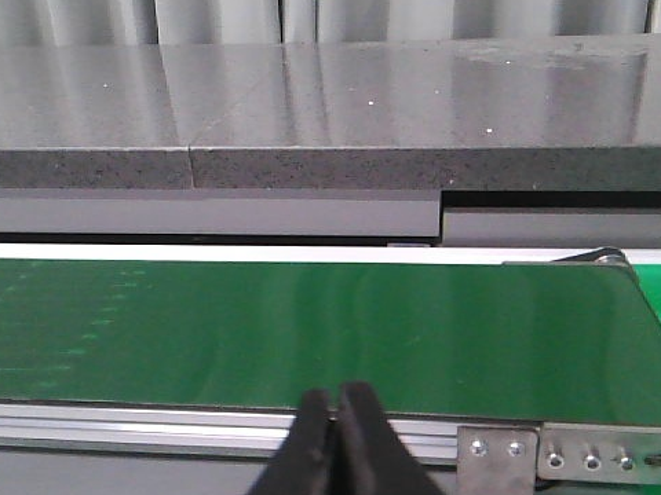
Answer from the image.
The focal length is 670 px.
- Tell me the distance from the viewpoint to pixel (342, 205). Measure in mm.
- around 614 millimeters
- What's the z-distance of pixel (143, 29) from the camera, in mm?
- around 1213 millimeters
- Depth to pixel (203, 351), please. Measure in mm.
- around 350 millimeters
- From this vantage point, how far off is pixel (103, 134), in mm?
- around 660 millimeters
- Pixel (11, 7) closer than pixel (116, 366)? Return a boolean.
- false
